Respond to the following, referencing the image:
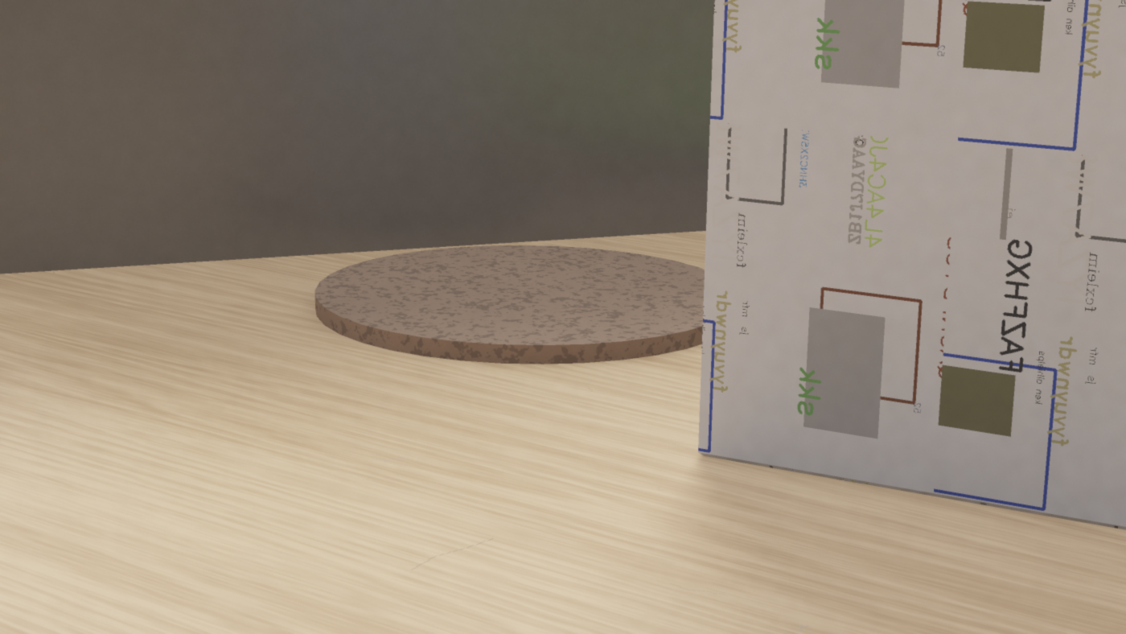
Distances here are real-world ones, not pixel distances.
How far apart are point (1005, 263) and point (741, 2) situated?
6.0 cm

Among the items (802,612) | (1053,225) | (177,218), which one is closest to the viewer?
(802,612)

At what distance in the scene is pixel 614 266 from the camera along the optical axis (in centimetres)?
45.3

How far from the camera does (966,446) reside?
0.304 meters

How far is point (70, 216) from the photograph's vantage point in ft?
1.493

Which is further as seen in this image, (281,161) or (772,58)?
(281,161)

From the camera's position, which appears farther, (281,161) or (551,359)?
(281,161)

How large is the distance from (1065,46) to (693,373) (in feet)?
0.390

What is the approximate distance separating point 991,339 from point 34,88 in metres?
0.249

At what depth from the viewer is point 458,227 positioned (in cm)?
49.1

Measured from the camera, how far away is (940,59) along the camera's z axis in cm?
29.3

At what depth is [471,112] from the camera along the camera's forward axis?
1.591 ft

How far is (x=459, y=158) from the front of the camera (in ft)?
1.597

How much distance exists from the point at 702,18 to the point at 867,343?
0.693 ft

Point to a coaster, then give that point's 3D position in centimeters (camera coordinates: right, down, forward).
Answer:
(517, 304), at (-1.0, -0.3, 41.5)

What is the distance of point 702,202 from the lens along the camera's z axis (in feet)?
1.688

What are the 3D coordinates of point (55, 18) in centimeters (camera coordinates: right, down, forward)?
(-11.9, -7.0, 44.3)

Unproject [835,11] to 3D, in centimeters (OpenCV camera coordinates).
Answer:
(4.3, -4.8, 29.9)
